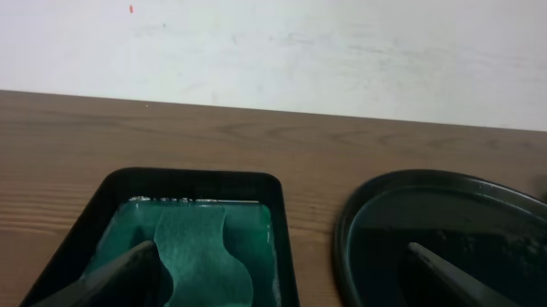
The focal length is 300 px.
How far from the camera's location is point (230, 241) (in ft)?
1.020

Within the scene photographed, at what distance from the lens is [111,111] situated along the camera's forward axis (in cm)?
54.7

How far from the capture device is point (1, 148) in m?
0.416

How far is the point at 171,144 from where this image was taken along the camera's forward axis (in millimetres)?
470

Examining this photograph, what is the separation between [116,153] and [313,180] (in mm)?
285

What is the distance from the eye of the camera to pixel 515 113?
65.1cm

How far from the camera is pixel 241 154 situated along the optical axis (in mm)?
463

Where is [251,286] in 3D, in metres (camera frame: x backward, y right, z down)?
(-0.241, -0.018, 0.106)

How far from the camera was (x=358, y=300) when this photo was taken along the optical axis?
0.854 feet

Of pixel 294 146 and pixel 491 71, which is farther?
pixel 491 71

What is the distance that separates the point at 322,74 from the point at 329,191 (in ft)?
0.900

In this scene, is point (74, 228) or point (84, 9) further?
point (84, 9)

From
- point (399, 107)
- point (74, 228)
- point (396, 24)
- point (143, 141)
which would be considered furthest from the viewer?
point (399, 107)

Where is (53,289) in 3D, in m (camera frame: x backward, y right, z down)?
(-0.228, -0.166, 0.103)

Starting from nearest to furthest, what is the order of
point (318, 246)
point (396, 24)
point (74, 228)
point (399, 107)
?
point (74, 228) < point (318, 246) < point (396, 24) < point (399, 107)

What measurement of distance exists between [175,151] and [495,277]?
0.426m

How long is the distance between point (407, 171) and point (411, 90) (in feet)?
0.829

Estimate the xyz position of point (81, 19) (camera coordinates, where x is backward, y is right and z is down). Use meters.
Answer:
(-0.519, -0.330, -0.230)

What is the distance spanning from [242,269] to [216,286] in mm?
25

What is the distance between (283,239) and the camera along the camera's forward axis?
0.964 feet

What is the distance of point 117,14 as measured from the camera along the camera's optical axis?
0.517 meters

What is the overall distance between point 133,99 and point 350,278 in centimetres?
52.0

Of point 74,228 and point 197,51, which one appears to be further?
point 197,51
